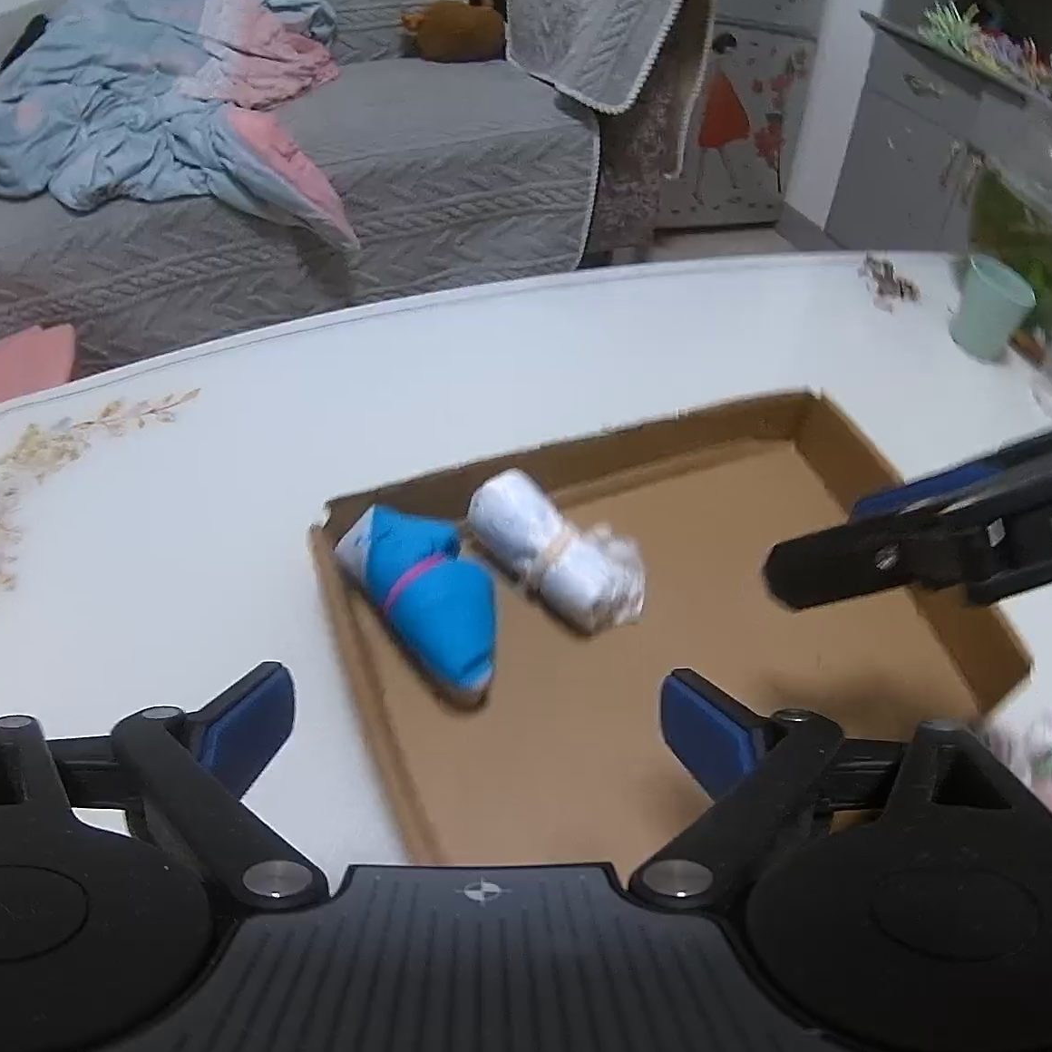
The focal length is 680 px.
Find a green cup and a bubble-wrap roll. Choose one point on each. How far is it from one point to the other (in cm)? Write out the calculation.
Green cup: at (999, 299), depth ≈ 43.8 cm
Bubble-wrap roll: at (586, 578), depth ≈ 30.9 cm
Offset in the image plane ≈ 45.8 cm
Depth offset = 43.8 − 30.9 = 12.9 cm
Total distance = √(offset in the image plane² + depth offset²) = √(45.8² + 12.9²) = 47.6 cm
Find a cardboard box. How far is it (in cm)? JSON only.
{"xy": [561, 770], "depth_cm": 28.1}
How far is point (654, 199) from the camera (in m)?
1.168
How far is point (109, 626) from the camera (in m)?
0.320
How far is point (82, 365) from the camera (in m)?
0.939
